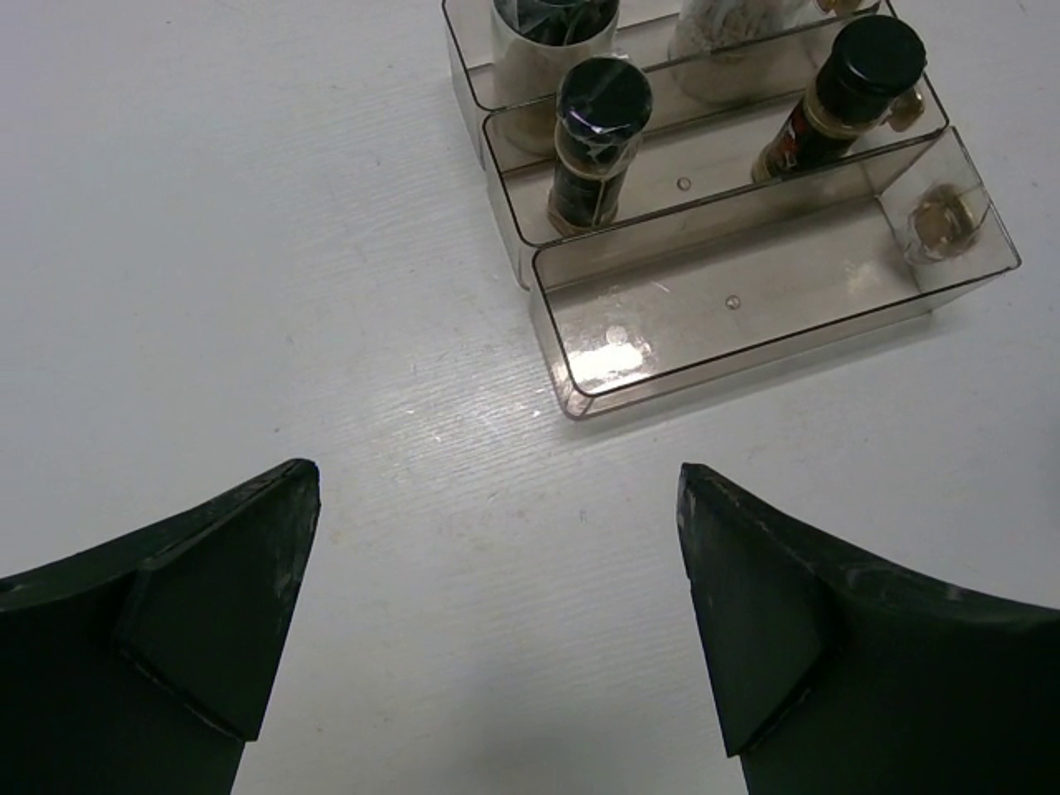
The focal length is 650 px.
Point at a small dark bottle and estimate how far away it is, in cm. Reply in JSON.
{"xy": [605, 95], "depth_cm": 28.0}
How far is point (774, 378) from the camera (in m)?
0.366
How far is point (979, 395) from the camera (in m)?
0.364
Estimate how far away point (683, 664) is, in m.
0.332
